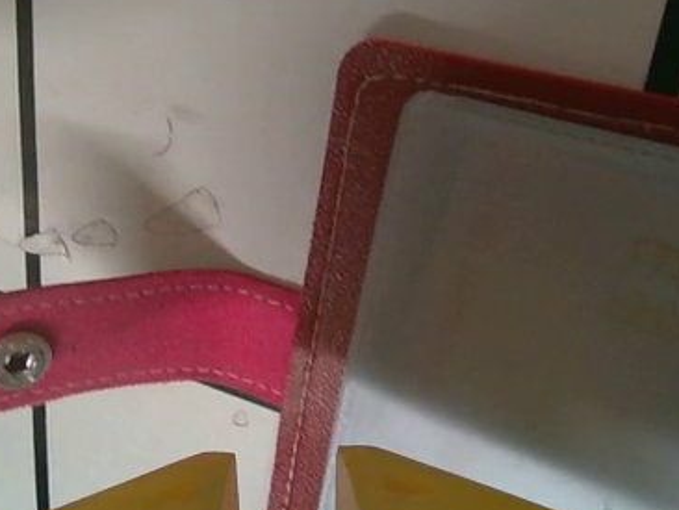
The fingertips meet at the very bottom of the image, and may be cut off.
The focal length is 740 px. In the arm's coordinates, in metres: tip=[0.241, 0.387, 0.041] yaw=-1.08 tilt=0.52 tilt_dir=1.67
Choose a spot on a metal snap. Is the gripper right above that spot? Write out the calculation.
Metal snap: at (19, 360)
Going straight down, the gripper lands at: (354, 408)
Offset right in the image ~ -0.046 m
Offset up in the image ~ 0.008 m
Image right, in the arm's axes = (cos(yaw), sin(yaw)) = (cos(-1.08), sin(-1.08)) = (0.471, -0.882)
Image up, in the arm's axes = (-sin(yaw), cos(yaw)) = (0.882, 0.471)
Move = offset right * image right + offset up * image up = -0.046 * (0.471, -0.882) + 0.008 * (0.882, 0.471) = (-0.015, 0.044) m
Target = tip + move = (0.241, 0.387) + (-0.015, 0.044) = (0.226, 0.431) m
Length of the move = sqrt((-0.015)**2 + 0.044**2) = 0.046 m
Lined up (within 0.02 m)? 0.046 >= 0.02, so no
